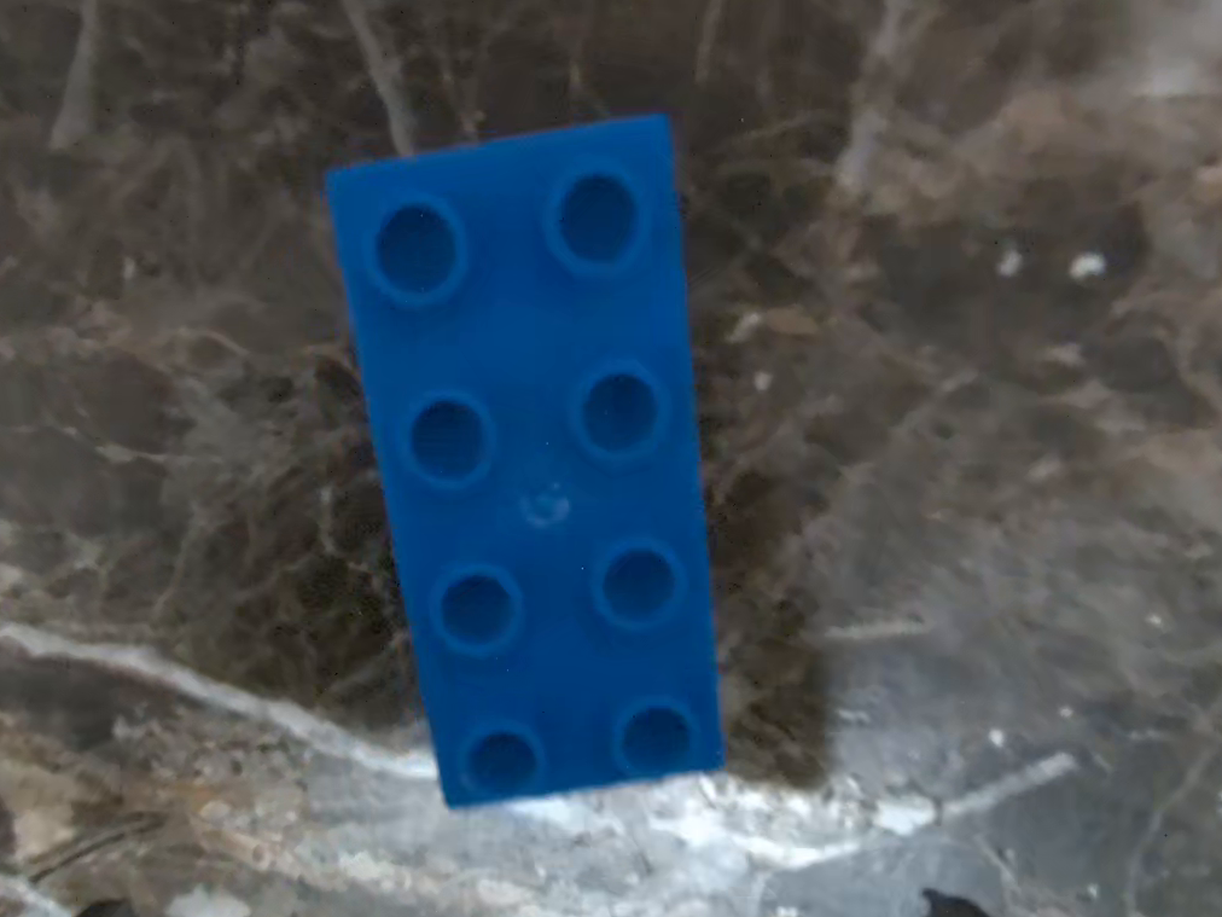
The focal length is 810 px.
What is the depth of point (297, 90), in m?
0.09
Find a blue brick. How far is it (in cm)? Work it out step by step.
Position in the image: (515, 276)
Endpoints: (495, 143), (593, 785)
Apparent size = √((593 − 495)² + (785 − 143)²) = 649 px
Physical size ≈ 6.3 cm
Depth = focal length × physical size ÷ apparent size = 810 × 6.3 ÷ 649 = 7.9 cm
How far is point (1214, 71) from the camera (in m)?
0.09
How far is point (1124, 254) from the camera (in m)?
0.09
